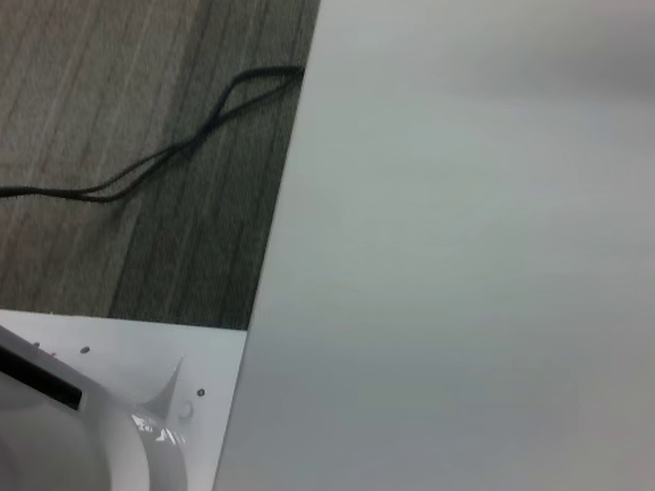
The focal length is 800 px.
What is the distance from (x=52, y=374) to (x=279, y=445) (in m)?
0.424

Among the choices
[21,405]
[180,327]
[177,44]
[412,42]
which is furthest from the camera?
[177,44]

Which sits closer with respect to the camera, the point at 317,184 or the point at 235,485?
the point at 235,485

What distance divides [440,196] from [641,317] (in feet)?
0.247

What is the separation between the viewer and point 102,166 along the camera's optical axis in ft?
4.197

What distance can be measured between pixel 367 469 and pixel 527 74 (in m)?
0.150

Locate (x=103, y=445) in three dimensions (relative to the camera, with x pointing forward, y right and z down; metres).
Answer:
(0.679, -0.185, 0.166)

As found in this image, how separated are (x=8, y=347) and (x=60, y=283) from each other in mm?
660

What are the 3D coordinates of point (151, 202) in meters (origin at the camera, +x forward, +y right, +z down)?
(1.232, -0.267, -0.065)

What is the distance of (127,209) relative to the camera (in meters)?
1.237

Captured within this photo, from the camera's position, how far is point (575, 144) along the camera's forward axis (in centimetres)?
27.0

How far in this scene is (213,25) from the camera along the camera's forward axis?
1.359 m

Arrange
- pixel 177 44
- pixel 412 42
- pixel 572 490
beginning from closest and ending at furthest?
pixel 572 490
pixel 412 42
pixel 177 44

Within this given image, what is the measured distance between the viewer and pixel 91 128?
1316 mm

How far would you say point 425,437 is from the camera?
0.235m

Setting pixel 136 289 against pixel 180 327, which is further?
pixel 136 289

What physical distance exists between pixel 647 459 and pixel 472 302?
6.8 cm

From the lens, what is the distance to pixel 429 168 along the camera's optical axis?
0.277m

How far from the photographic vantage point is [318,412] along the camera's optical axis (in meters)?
0.245

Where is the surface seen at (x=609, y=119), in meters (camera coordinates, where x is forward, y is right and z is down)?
(0.272, 0.097, -0.043)

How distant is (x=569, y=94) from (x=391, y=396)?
12.5 cm

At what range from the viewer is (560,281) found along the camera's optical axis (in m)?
0.249

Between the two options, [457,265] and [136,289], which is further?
[136,289]
